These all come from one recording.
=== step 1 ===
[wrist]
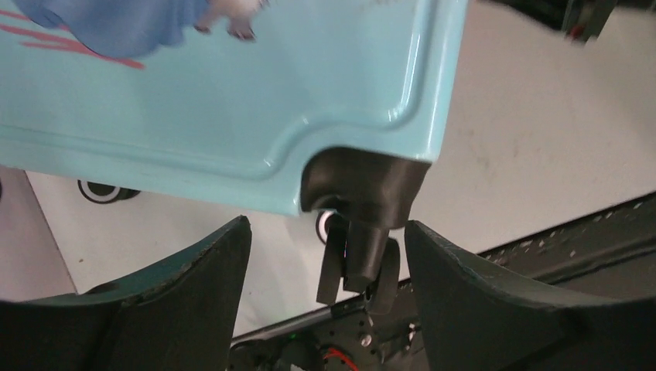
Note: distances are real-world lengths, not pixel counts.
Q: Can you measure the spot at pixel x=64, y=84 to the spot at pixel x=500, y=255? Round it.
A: 45 cm
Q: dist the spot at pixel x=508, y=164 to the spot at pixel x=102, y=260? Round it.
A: 54 cm
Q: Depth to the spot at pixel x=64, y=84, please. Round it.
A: 19 cm
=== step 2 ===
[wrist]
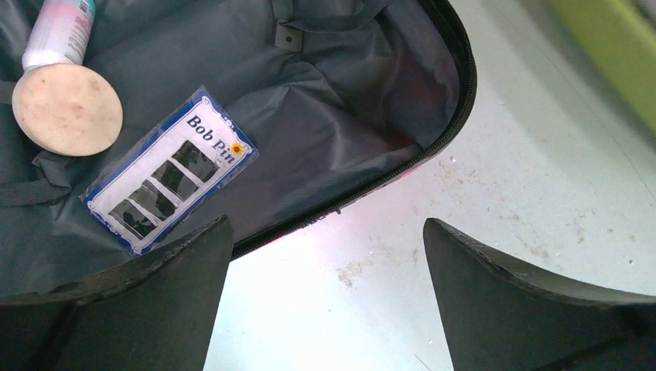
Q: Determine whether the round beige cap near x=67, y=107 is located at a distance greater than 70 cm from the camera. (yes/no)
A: No
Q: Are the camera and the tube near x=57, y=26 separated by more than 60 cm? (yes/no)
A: No
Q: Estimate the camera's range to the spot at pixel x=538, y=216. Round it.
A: 31 cm
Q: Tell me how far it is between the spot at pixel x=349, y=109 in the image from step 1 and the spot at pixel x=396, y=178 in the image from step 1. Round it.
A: 4 cm
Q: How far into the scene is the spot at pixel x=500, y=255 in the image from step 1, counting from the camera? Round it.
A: 41 cm
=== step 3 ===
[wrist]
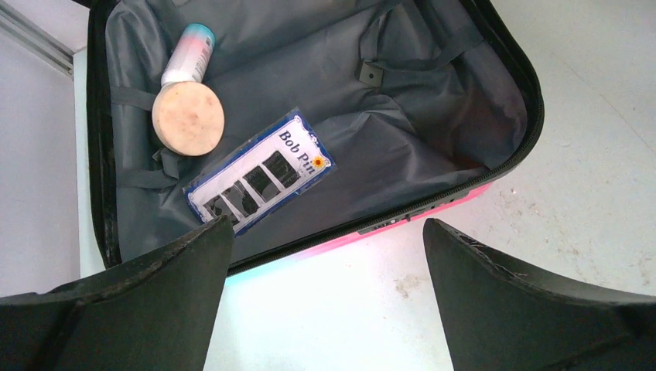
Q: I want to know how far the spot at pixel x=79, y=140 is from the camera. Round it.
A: 51 cm
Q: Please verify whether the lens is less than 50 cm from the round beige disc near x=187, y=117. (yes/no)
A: Yes
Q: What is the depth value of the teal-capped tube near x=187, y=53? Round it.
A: 43 cm
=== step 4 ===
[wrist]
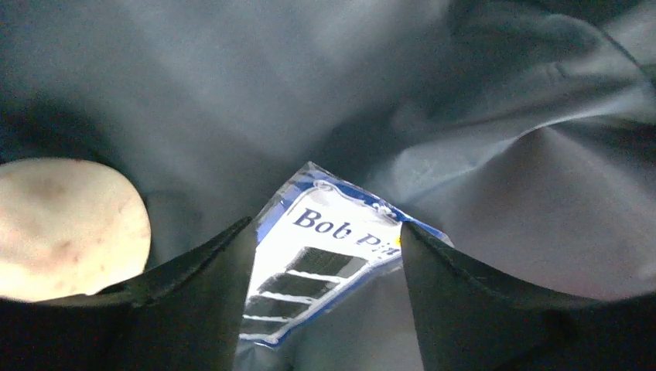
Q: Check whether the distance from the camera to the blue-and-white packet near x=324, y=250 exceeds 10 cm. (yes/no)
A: Yes
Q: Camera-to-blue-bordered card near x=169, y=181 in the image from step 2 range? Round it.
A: 33 cm
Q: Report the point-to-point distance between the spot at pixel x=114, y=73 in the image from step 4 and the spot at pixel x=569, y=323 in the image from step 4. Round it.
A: 18 cm
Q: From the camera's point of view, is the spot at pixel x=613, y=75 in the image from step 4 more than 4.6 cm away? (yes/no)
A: Yes
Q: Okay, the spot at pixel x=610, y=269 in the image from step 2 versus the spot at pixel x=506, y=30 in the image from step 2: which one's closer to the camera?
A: The spot at pixel x=610, y=269 in the image from step 2
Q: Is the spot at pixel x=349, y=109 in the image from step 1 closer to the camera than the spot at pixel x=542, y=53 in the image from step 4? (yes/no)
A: No
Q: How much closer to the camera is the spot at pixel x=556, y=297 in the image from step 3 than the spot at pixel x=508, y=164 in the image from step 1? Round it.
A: 33 cm
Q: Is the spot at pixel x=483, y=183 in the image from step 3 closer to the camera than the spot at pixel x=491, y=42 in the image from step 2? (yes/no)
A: Yes
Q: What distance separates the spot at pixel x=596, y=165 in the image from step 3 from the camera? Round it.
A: 34 cm
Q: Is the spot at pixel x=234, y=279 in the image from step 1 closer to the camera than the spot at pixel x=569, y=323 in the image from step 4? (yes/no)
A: No
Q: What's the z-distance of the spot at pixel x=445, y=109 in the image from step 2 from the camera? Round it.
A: 24 cm
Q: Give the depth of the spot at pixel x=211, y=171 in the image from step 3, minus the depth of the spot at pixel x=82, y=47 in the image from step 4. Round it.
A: 25 cm
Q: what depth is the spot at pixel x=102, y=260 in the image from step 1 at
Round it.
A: 44 cm
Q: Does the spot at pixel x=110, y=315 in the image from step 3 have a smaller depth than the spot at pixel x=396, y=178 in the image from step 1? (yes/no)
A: Yes
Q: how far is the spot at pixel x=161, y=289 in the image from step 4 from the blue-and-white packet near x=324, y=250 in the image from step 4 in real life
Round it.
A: 10 cm
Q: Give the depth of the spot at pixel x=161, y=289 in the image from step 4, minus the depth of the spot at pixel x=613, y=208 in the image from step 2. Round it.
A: -23 cm
